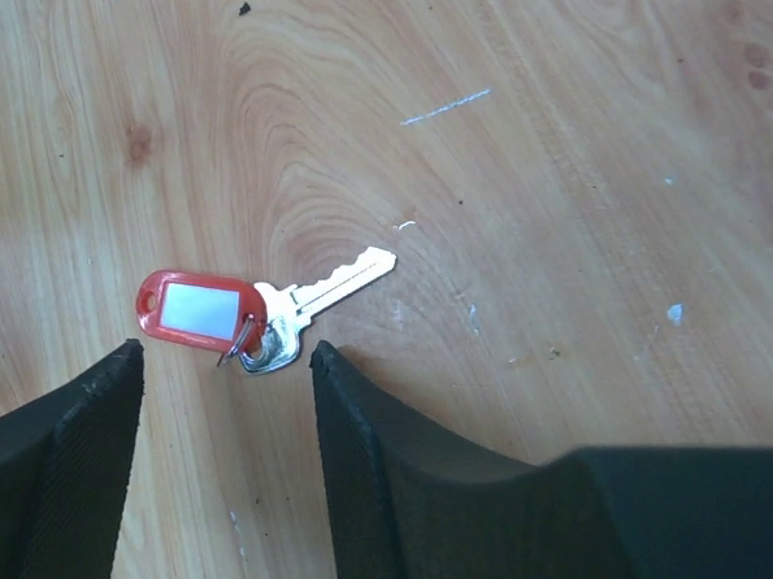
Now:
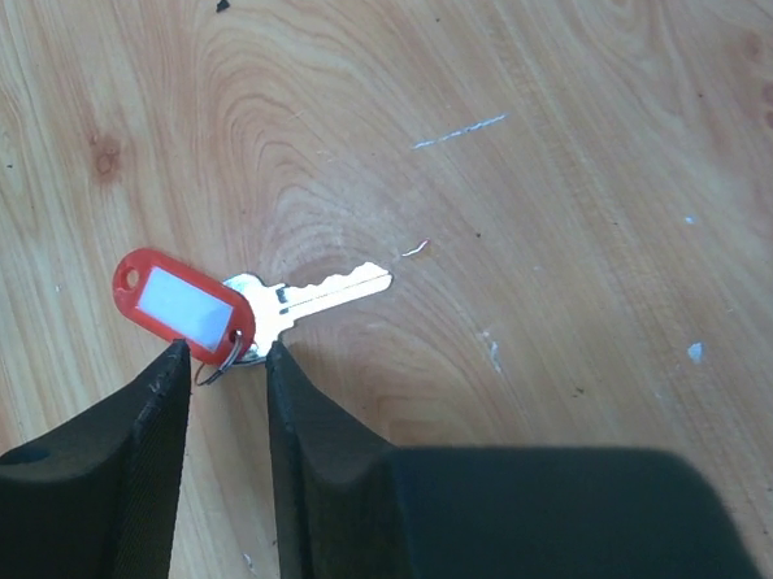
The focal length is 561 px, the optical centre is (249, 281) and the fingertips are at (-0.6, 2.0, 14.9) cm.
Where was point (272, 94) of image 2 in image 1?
[281, 82]
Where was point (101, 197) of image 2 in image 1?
[132, 180]
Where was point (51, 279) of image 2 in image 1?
[85, 253]
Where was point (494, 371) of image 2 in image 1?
[472, 334]
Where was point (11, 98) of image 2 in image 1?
[67, 98]
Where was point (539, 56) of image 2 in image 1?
[523, 34]
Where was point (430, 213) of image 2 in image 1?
[416, 183]
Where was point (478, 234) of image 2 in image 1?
[460, 201]
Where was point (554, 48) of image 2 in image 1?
[537, 26]
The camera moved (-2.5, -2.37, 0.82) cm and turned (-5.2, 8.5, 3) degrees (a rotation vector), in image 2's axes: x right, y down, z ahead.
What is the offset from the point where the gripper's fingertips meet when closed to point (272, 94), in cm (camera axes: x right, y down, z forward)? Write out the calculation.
Same point in image 1: (281, 82)
Lens distortion: small
Without the rotation = (281, 82) rotated by (5.2, -8.5, -3) degrees = (185, 22)
Disparity in x = 185 - 272 = -87 px
Pixels from centre = 185 - 249 = -64 px
Depth = (focal length × move right - pixels from centre × move ahead) / disparity = (561 × (-2.5) - (-64) × 0.82) / (-87) = (-1402.5 - (-52.48)) / (-87) = -1350.02 / (-87) = 15.5 cm
Right of the camera = (x - centre x) × depth / focal length = (272 - 249) × 15.5 / 561 = 0.6 cm
Down from the camera = (y - centre y) × depth / focal length = (94 - 281) × 15.5 / 561 = -5.2 cm
From the fingertips = (right, down, depth) - fingertips = (0.6, -5.2, 15.5) - (-0.6, 2.0, 14.9) = (1.2, -7.2, 0.6) cm
Would closing now pinch that exact spot? no
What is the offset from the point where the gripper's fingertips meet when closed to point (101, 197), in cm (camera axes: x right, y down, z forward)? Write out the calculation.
Same point in image 1: (132, 180)
Lens distortion: small
Without the rotation = (132, 180) rotated by (5.2, -8.5, -3) degrees = (31, 130)
Disparity in x = 31 - 101 = -70 px
Pixels from centre = 31 - 249 = -218 px
Depth = (focal length × move right - pixels from centre × move ahead) / disparity = (561 × (-2.5) - (-218) × 0.82) / (-70) = (-1402.5 - (-178.76)) / (-70) = -1223.74 / (-70) = 17.5 cm
Right of the camera = (x - centre x) × depth / focal length = (101 - 249) × 17.5 / 561 = -4.6 cm
Down from the camera = (y - centre y) × depth / focal length = (197 - 281) × 17.5 / 561 = -2.6 cm
From the fingertips = (right, down, depth) - fingertips = (-4.6, -2.6, 17.5) - (-0.6, 2.0, 14.9) = (-4.0, -4.6, 2.6) cm
Would closing now pinch that exact spot? no
